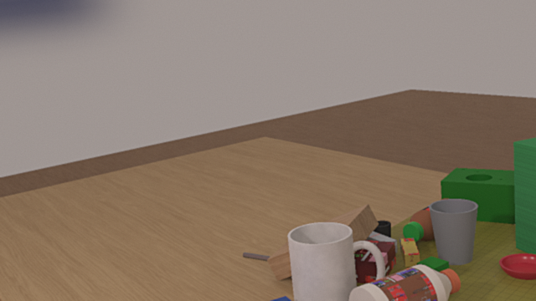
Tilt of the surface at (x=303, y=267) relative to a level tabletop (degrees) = 90
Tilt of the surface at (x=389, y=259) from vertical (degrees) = 0
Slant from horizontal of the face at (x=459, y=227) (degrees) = 83
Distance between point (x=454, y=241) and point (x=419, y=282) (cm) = 18.7
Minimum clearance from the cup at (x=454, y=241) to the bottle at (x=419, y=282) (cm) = 10.9
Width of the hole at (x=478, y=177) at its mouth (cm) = 4.4
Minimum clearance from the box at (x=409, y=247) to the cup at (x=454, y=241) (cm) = 2.7
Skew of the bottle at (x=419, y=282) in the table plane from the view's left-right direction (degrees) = 30
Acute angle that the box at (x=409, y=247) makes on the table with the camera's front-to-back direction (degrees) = 6
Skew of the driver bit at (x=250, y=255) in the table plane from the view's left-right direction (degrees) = 34
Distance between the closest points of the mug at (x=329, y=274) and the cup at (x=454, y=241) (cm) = 15.5
